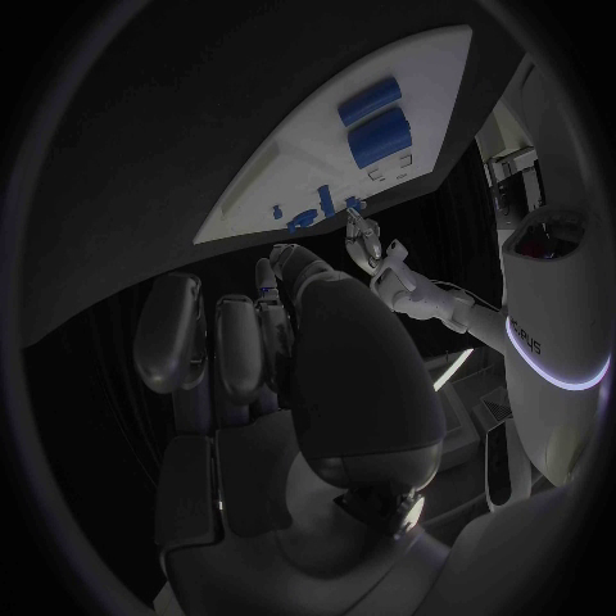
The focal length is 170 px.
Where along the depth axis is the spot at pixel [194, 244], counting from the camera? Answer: about 255 mm
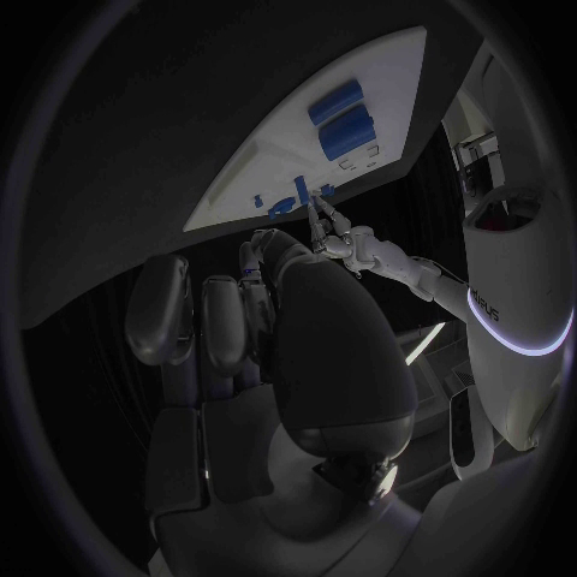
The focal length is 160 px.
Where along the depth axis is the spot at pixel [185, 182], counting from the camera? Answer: about 142 mm
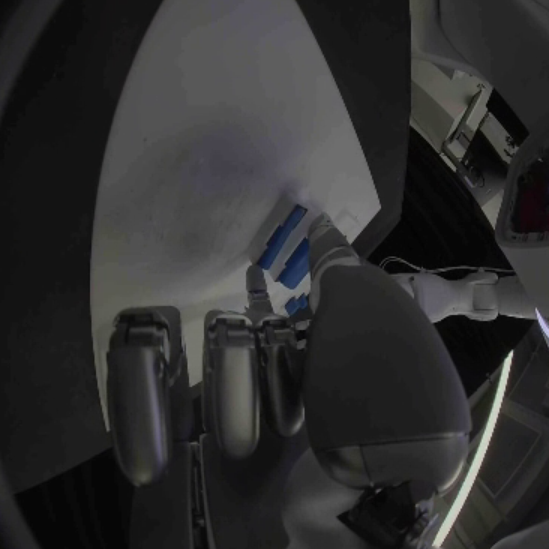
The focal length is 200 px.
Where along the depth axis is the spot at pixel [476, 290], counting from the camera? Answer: about 377 mm
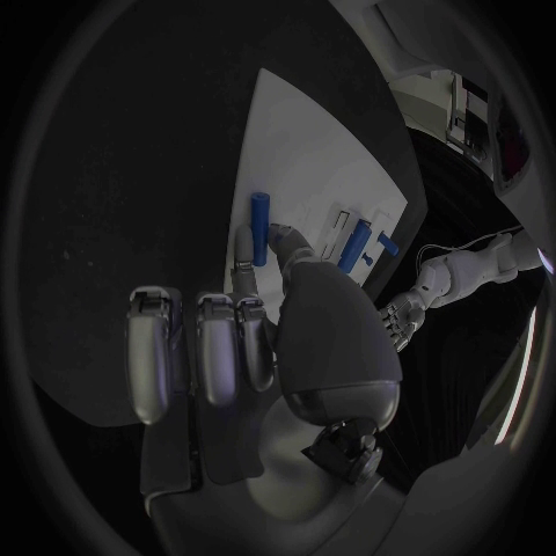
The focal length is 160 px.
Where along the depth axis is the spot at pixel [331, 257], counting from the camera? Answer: about 197 mm
